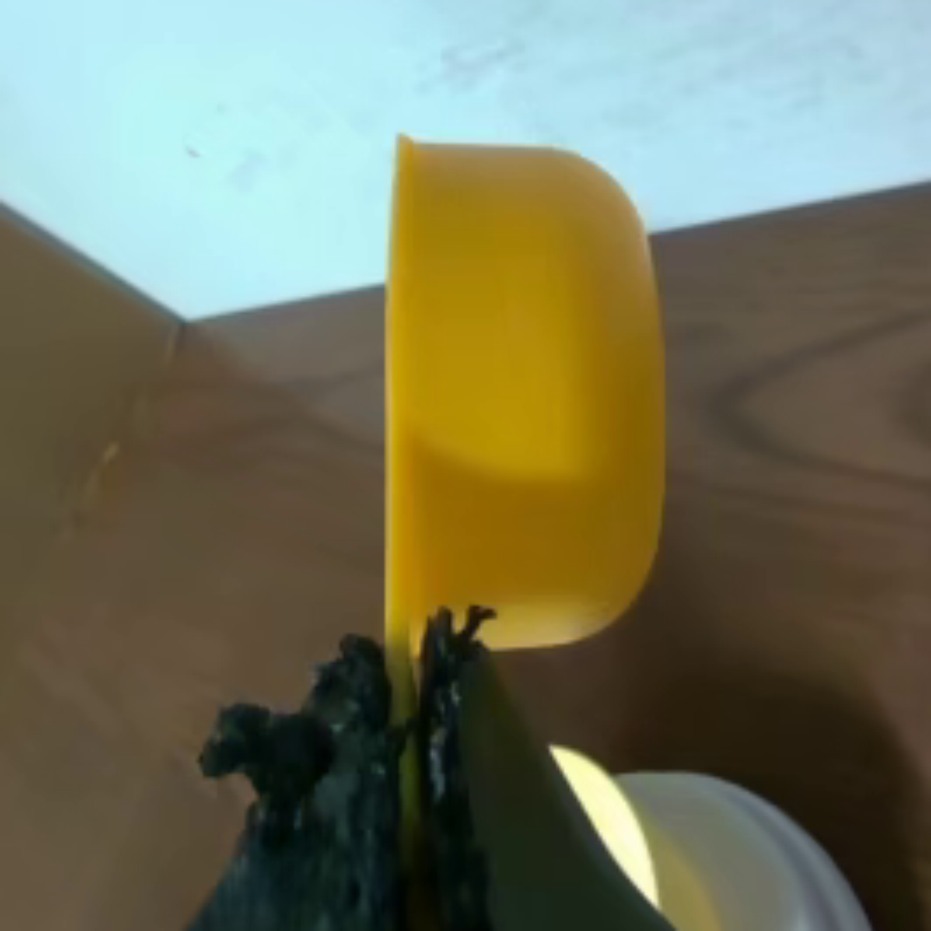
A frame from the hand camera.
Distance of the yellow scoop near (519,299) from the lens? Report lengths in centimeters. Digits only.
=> 11.1
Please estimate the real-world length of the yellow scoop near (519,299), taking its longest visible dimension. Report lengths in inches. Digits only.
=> 2.1
